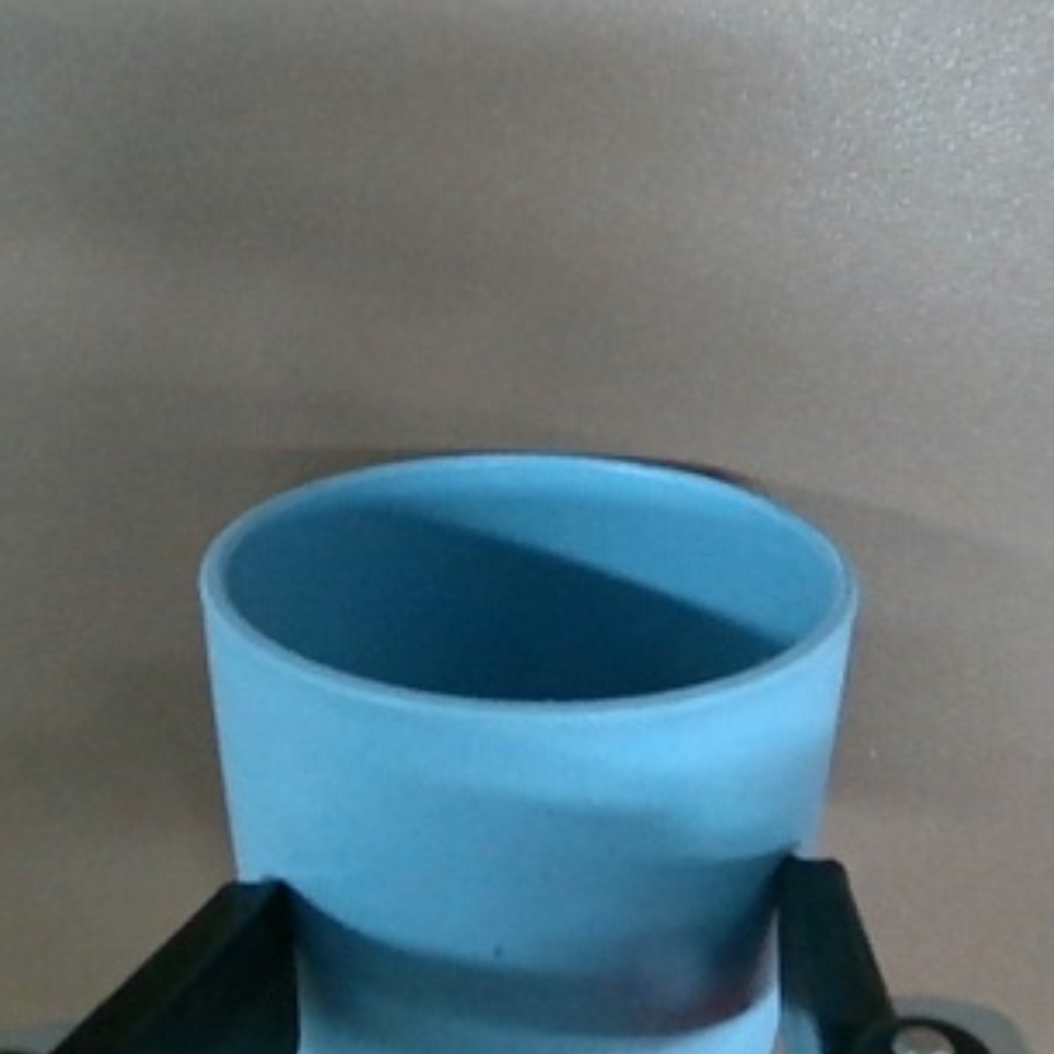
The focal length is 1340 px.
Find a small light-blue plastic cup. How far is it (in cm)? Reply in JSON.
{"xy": [426, 748], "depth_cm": 12.9}
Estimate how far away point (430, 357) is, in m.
0.19
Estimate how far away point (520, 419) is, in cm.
19.1
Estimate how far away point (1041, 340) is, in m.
0.19
